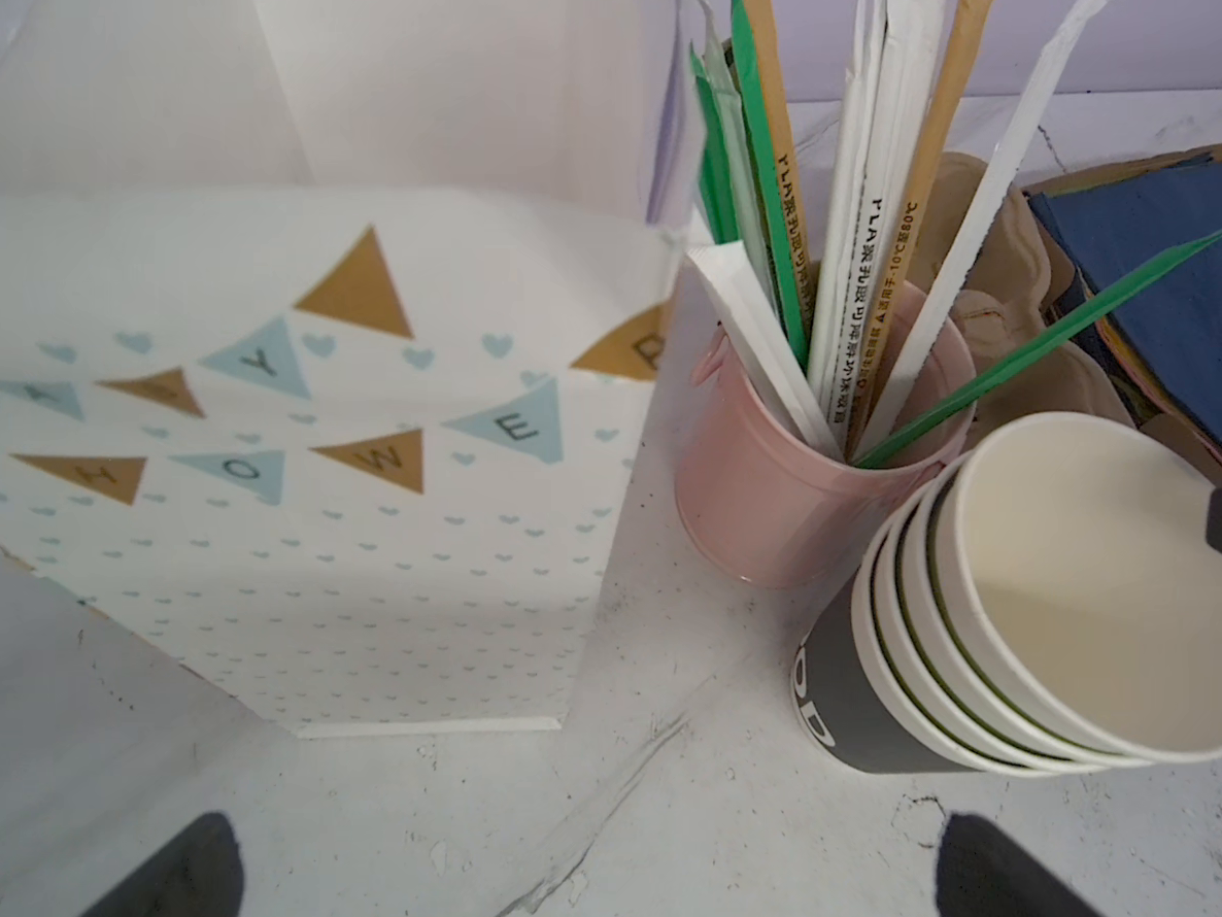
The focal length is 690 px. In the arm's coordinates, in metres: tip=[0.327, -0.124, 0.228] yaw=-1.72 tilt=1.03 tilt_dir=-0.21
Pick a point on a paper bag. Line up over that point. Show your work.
Paper bag: pixel (268, 441)
Where the gripper would land: (548, 901)
Gap right in the picture ≈ -0.048 m
Gap up in the picture ≈ 0.045 m
Picture right, in the arm's axes = (cos(yaw), sin(yaw)) = (cos(-1.72), sin(-1.72)) = (-0.149, -0.989)
Picture up, in the arm's axes = (-sin(yaw), cos(yaw)) = (0.989, -0.149)
Move = gap right × picture right + gap up × picture up = -0.048 × (-0.149, -0.989) + 0.045 × (0.989, -0.149) = (0.052, 0.041) m
Target = tip + move = (0.327, -0.124) + (0.052, 0.041) = (0.379, -0.083) m
Length of the move = √(0.052² + 0.041²) = 0.066 m
Lined up before moving (within 0.02 m)? 0.066 ≥ 0.02, so no
